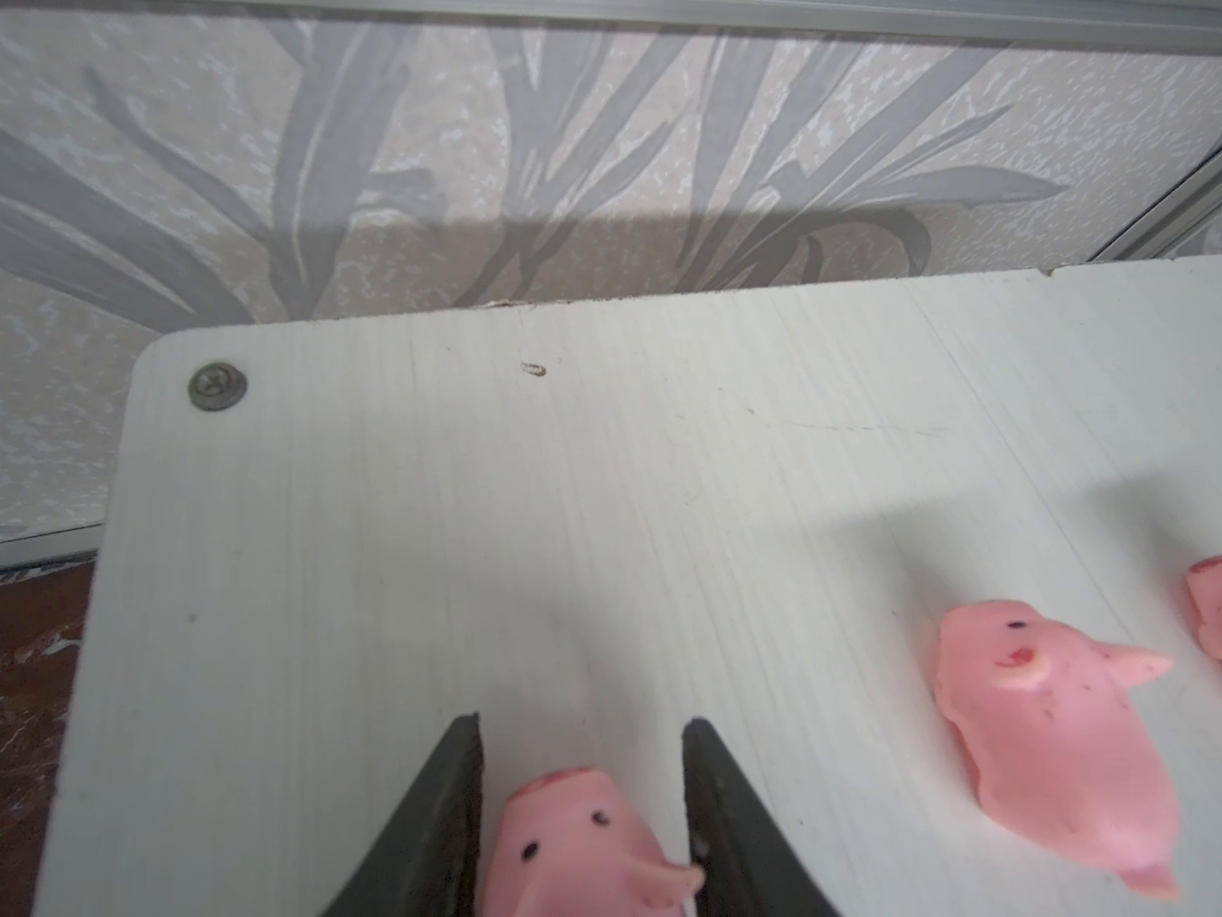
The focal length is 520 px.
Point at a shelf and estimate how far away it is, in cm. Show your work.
Location: (414, 476)
Endpoints: (95, 582), (1180, 582)
Span in pixels = 1180 − 95 = 1085 px
Physical span ≈ 27.0 cm
Depth = focal length × physical span ÷ span in pixels = 520 × 27.0 ÷ 1085 = 12.9 cm
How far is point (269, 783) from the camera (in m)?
0.093
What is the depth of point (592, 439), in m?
0.137
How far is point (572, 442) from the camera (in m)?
0.135
